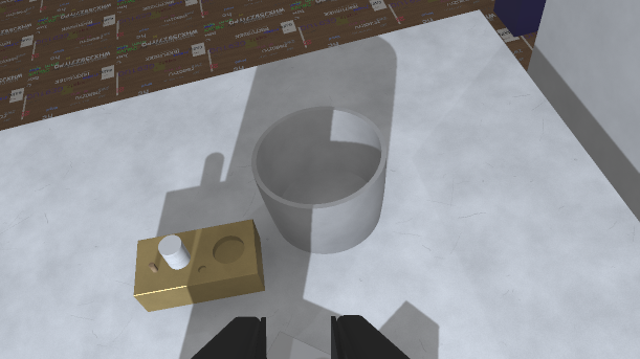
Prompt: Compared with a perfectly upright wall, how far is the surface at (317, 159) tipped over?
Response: Roughly 6 deg

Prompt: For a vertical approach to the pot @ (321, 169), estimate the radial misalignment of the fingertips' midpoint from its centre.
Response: Roughly 10 in

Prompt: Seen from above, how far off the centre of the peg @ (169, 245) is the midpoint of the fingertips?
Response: Roughly 9 in

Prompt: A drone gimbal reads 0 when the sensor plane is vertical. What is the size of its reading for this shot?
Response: Roughly 50 deg

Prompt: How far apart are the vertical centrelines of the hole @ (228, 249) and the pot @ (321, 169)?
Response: Roughly 4 in

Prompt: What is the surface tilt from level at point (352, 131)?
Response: Roughly 88 deg

